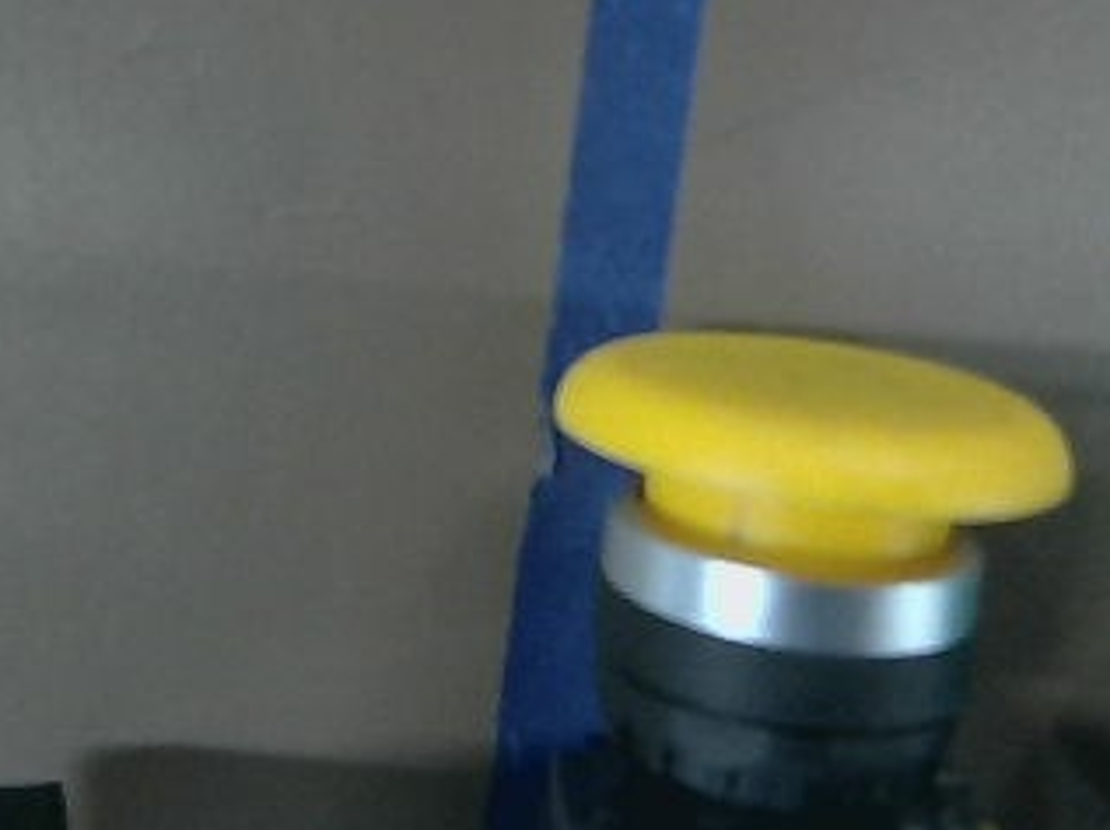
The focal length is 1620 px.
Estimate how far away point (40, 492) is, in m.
0.150
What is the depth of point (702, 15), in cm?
14.8
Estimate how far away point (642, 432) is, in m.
0.126
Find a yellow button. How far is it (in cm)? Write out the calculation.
Location: (786, 453)
Edges: (563, 424), (1070, 487)
Apparent size = √((1070 - 563)² + (487 - 424)²) = 511 px
Actual size ≈ 4.1 cm
Distance = focal length × actual size / apparent size = 1620 × 4.1 / 511 = 13.0 cm
